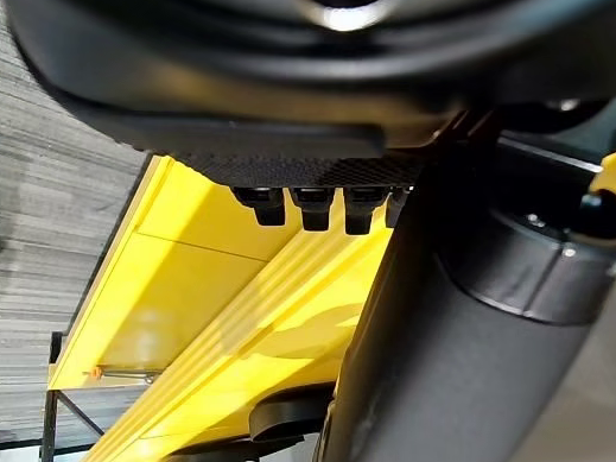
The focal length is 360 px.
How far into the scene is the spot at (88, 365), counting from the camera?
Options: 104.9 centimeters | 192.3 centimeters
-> 104.9 centimeters
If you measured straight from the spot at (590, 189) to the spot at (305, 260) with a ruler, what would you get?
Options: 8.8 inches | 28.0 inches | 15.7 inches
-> 8.8 inches
